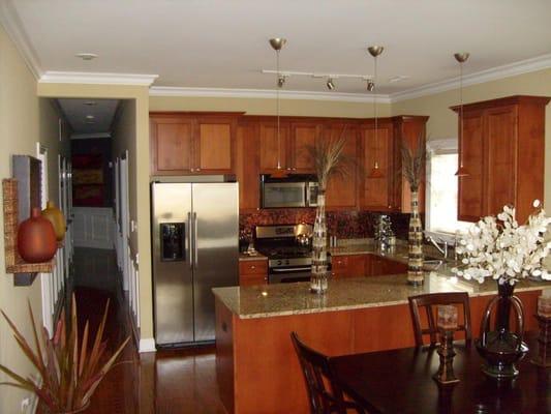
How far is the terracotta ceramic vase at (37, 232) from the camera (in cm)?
307.4
